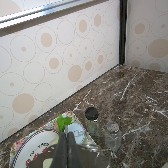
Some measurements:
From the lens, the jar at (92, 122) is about 0.31 m away.
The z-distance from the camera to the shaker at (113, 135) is 0.28 m.
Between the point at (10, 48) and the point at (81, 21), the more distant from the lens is the point at (81, 21).
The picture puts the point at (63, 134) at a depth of 0.09 m.
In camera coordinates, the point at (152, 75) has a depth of 0.61 m.
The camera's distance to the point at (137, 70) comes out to 0.67 m.
